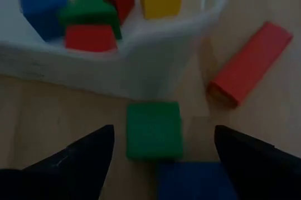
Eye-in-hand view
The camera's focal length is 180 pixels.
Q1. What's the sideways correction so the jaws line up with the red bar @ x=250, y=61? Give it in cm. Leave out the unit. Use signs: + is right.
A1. 6.5

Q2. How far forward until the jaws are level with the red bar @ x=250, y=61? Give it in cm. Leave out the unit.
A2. 4.0

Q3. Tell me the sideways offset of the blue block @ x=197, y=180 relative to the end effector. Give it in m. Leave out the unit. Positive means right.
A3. 0.017

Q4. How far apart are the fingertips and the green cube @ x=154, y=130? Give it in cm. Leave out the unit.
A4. 1.2

